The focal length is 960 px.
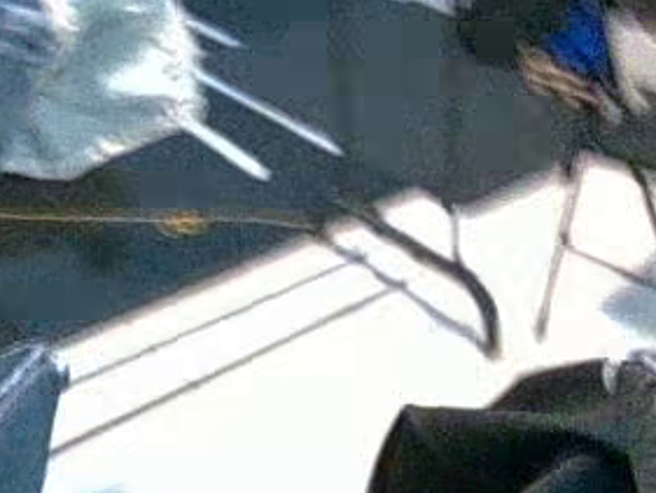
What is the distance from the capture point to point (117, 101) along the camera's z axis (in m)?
1.02

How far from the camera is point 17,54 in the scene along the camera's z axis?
0.92 metres

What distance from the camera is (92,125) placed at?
40.30 inches

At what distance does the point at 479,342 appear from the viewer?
152.0 cm
